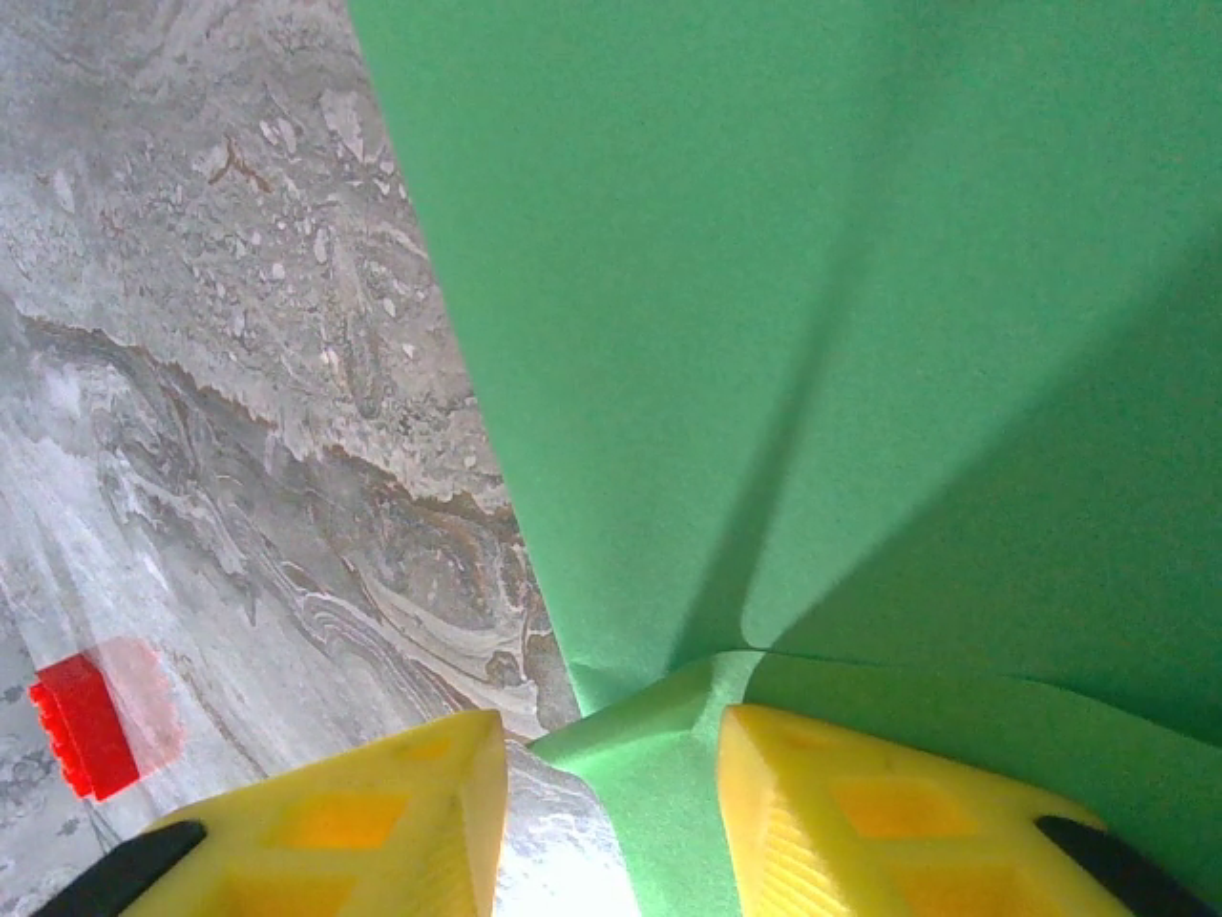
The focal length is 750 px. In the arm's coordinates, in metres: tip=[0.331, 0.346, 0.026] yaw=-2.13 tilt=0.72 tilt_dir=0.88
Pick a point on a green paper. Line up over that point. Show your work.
Green paper: at (646, 749)
Spot straight below the gripper: (644, 722)
Offset right in the image ≈ -0.001 m
Offset up in the image ≈ -0.006 m
Image right, in the arm's axes = (cos(yaw), sin(yaw)) = (cos(-2.13), sin(-2.13)) = (-0.531, -0.848)
Image up, in the arm's axes = (-sin(yaw), cos(yaw)) = (0.848, -0.531)
Move = offset right × image right + offset up × image up = -0.001 × (-0.531, -0.848) + (-0.006) × (0.848, -0.531) = (-0.005, 0.004) m
Target = tip + move = (0.331, 0.346) + (-0.005, 0.004) = (0.326, 0.350) m
Distance to move = √((-0.005)² + 0.004²) = 0.006 m
Lined up before the move (within 0.02 m)? 0.006 < 0.02, so yes
